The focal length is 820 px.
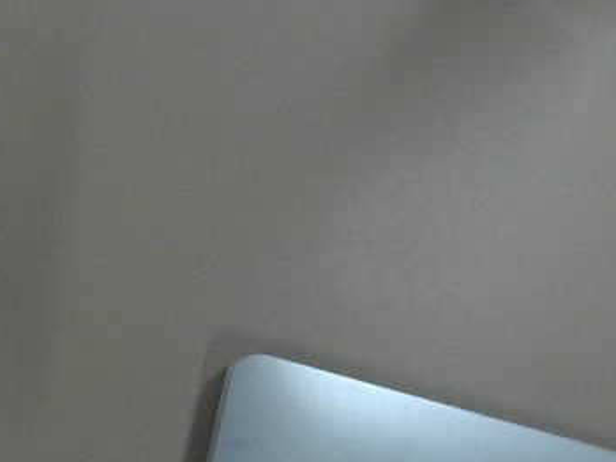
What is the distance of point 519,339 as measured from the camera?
12.56 inches

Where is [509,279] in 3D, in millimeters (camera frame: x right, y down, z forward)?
(77, 19, 325)

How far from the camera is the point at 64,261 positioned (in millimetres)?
275

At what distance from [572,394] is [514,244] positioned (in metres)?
0.062

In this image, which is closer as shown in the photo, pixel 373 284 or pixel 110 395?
pixel 110 395

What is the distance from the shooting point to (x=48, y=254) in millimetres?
274

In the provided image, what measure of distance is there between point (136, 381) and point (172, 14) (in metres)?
0.139

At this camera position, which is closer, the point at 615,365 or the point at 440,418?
the point at 440,418

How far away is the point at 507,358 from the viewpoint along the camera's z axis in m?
0.315

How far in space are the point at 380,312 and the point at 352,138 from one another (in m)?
0.069

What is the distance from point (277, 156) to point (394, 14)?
0.082 m

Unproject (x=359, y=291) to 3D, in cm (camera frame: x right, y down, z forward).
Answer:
(1.9, 2.3, 30.4)

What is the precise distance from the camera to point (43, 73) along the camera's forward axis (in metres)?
0.292

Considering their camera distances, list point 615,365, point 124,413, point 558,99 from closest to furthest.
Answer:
point 124,413 < point 615,365 < point 558,99

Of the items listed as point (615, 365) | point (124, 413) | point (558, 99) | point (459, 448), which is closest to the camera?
point (124, 413)

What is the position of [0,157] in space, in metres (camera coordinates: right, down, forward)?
(-0.106, -0.025, 0.278)

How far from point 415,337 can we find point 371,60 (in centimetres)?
11.1

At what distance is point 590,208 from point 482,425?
10.5 cm

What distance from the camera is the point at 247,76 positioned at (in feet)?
1.038

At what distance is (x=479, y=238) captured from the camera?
32.6cm

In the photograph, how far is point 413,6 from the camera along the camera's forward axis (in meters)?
0.348

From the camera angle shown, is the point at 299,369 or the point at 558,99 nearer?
the point at 299,369

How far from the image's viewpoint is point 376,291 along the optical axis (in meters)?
0.307
